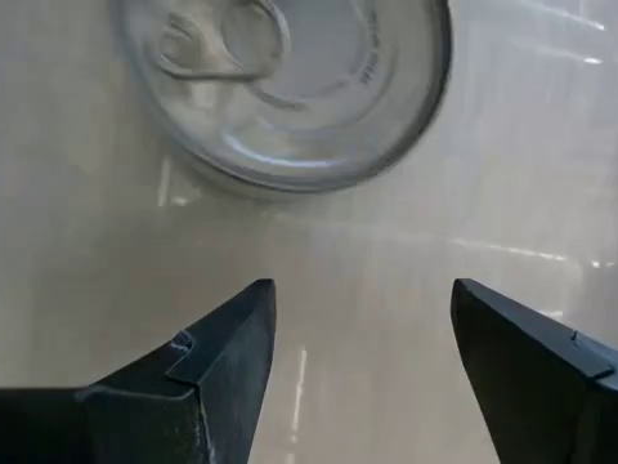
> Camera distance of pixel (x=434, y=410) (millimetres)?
144mm
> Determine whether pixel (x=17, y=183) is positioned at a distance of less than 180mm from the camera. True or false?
true
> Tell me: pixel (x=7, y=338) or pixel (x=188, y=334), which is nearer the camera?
pixel (x=188, y=334)
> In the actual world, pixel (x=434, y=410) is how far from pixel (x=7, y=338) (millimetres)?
132mm
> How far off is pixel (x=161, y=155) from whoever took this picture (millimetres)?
126mm
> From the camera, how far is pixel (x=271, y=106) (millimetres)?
121mm
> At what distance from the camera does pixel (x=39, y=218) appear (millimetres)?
119mm
